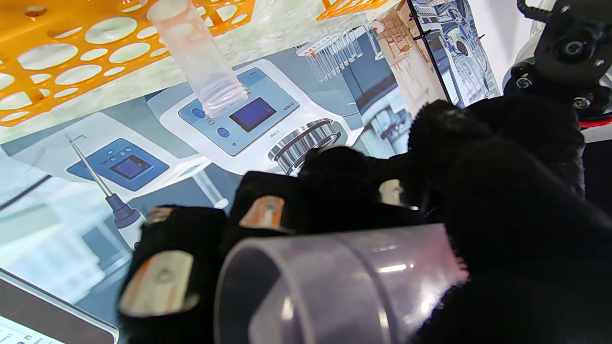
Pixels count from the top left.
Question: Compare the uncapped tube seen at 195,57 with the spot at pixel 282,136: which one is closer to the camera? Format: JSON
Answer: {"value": "uncapped tube seen at 195,57"}

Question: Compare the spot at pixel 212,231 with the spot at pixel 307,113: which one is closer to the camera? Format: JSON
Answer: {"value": "spot at pixel 212,231"}

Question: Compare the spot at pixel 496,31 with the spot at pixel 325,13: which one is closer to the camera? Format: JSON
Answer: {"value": "spot at pixel 325,13"}

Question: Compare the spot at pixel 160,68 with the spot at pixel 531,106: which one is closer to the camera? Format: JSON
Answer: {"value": "spot at pixel 531,106"}

